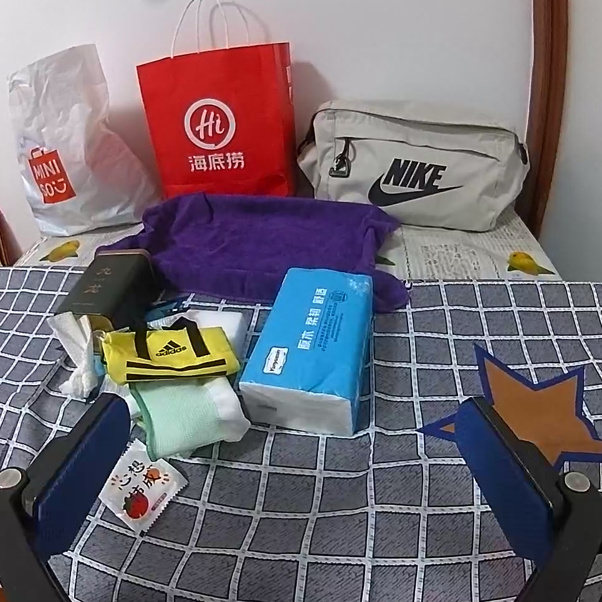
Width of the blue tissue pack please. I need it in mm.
About 94 mm.
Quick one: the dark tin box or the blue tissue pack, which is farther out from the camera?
The dark tin box.
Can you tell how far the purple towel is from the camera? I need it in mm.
About 549 mm.
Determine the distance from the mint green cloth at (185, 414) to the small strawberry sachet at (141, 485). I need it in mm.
About 78 mm.
